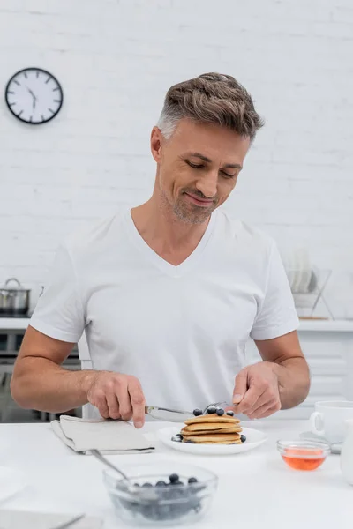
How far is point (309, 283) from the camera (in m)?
3.844
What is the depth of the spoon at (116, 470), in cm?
100.1
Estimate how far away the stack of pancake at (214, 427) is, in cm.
138.7
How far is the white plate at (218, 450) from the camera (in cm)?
134.3
